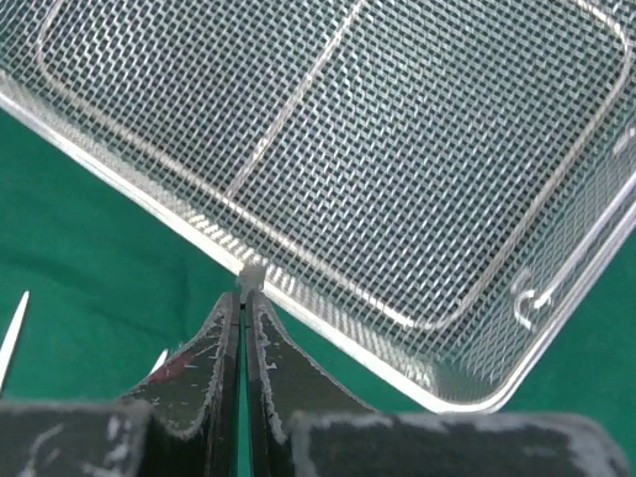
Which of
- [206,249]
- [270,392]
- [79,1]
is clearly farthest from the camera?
[79,1]

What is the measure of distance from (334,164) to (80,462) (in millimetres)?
300

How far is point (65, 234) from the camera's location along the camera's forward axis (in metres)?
0.317

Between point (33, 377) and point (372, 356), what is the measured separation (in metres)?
0.216

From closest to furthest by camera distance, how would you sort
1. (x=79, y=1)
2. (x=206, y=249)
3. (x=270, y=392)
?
(x=270, y=392)
(x=206, y=249)
(x=79, y=1)

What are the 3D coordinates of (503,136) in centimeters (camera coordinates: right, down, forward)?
(10.8, -6.0, 32.5)

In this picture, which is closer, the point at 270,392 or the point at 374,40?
the point at 270,392

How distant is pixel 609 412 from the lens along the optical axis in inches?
13.07

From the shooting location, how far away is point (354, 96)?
1.050 feet

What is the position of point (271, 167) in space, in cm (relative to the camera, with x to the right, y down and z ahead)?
(-2.8, -4.3, 32.0)

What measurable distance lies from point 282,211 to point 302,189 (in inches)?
0.70

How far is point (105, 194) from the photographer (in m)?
0.317

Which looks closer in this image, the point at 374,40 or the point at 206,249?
the point at 206,249

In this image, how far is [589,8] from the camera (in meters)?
0.323

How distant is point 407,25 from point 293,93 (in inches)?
3.08

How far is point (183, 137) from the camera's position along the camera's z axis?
316 millimetres

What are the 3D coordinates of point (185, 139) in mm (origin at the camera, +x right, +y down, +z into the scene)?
(-81, -60, 317)

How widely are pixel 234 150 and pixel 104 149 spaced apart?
0.257ft

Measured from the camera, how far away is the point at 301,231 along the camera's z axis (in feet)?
1.056

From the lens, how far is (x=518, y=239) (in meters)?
0.324

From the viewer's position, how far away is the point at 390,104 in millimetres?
321

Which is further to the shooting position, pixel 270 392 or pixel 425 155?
pixel 425 155

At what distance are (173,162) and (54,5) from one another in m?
0.122
